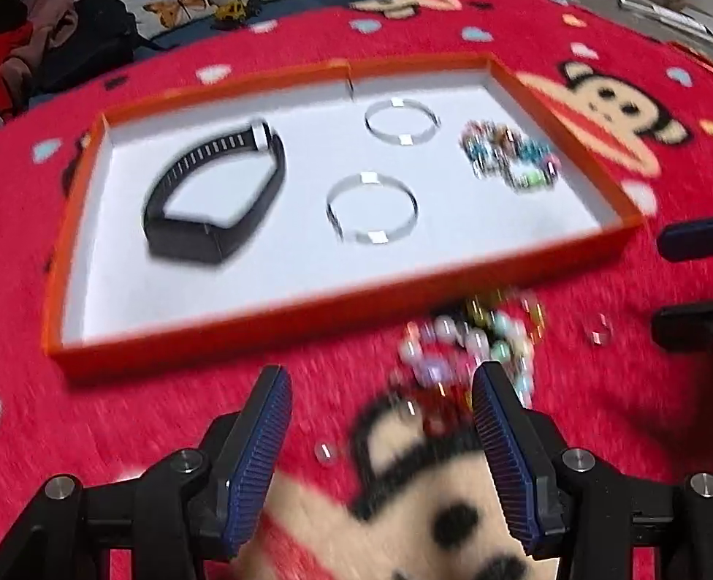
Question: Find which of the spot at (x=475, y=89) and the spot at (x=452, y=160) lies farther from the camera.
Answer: spot at (x=475, y=89)

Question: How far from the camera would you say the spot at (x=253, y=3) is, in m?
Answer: 1.264

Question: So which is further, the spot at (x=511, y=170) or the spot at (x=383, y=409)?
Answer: spot at (x=511, y=170)

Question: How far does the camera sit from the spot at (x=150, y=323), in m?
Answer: 0.202

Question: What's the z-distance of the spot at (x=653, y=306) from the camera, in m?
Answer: 0.203

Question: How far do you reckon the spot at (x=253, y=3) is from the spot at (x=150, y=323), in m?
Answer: 1.465

